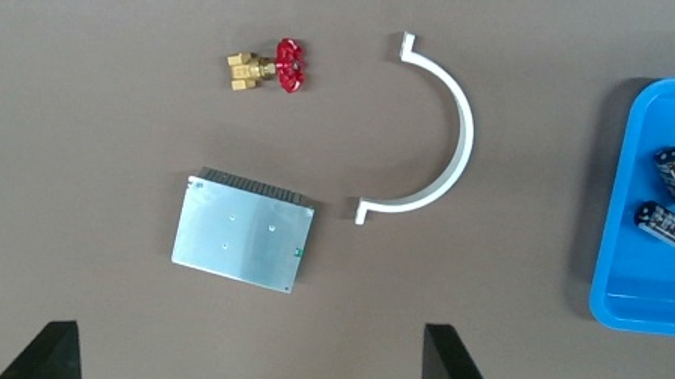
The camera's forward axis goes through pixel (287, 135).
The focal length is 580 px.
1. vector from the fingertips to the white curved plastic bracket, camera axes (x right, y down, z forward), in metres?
(0.161, -0.009, 0.418)
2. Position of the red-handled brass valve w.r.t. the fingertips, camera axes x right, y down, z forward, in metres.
(-0.029, -0.128, 0.405)
